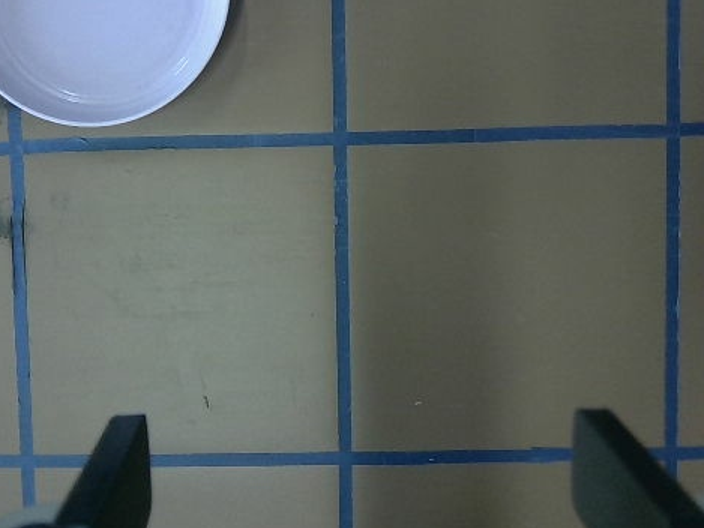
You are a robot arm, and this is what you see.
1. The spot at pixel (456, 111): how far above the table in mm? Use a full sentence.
The spot at pixel (456, 111) is 0 millimetres above the table.
